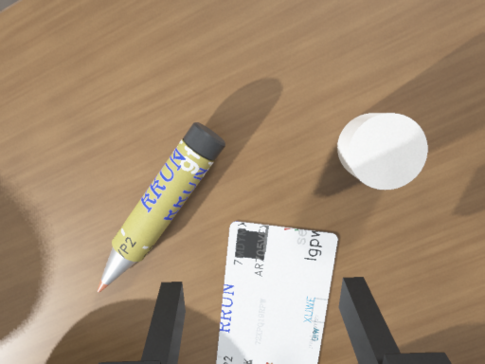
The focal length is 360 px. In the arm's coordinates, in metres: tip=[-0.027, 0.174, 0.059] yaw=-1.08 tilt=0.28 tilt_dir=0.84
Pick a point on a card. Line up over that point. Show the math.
Card: at (275, 294)
Spot straight below the gripper: (264, 262)
Error right in the image ≈ 0.006 m
Error up in the image ≈ -0.018 m
Image right, in the arm's axes = (cos(yaw), sin(yaw)) = (cos(-1.08), sin(-1.08)) = (0.471, -0.882)
Image up, in the arm's axes = (-sin(yaw), cos(yaw)) = (0.882, 0.471)
Move = error right · image right + error up · image up = 0.006 · (0.471, -0.882) + (-0.018) · (0.882, 0.471) = (-0.013, -0.014) m
Goal = tip + move = (-0.027, 0.174) + (-0.013, -0.014) = (-0.040, 0.160) m
Distance to move = √((-0.013)² + (-0.014)²) = 0.019 m
Lined up to begin with (within 0.02 m)? 0.019 < 0.02, so yes
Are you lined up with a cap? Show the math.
Cap: at (383, 150)
Spot straight below the gripper: (264, 262)
Error right in the image ≈ 0.050 m
Error up in the image ≈ 0.059 m
Image right, in the arm's axes = (cos(yaw), sin(yaw)) = (cos(-1.08), sin(-1.08)) = (0.471, -0.882)
Image up, in the arm's axes = (-sin(yaw), cos(yaw)) = (0.882, 0.471)
Move = error right · image right + error up · image up = 0.050 · (0.471, -0.882) + 0.059 · (0.882, 0.471) = (0.076, -0.016) m
Goal = tip + move = (-0.027, 0.174) + (0.076, -0.016) = (0.049, 0.158) m
Distance to move = √(0.076² + (-0.016)²) = 0.078 m
Lined up (within 0.02 m)? 0.078 ≥ 0.02, so no
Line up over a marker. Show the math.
Marker: at (162, 200)
Spot straight below the gripper: (264, 262)
Error right in the image ≈ -0.045 m
Error up in the image ≈ 0.037 m
Image right, in the arm's axes = (cos(yaw), sin(yaw)) = (cos(-1.08), sin(-1.08)) = (0.471, -0.882)
Image up, in the arm's axes = (-sin(yaw), cos(yaw)) = (0.882, 0.471)
Move = error right · image right + error up · image up = -0.045 · (0.471, -0.882) + 0.037 · (0.882, 0.471) = (0.011, 0.057) m
Goal = tip + move = (-0.027, 0.174) + (0.011, 0.057) = (-0.016, 0.231) m
Distance to move = √(0.011² + 0.057²) = 0.058 m
Lined up to begin with (within 0.02 m)? 0.058 ≥ 0.02, so no
